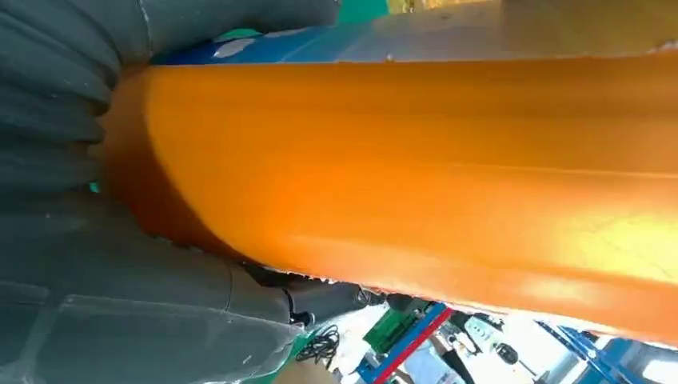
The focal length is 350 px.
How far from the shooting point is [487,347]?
13.041 feet
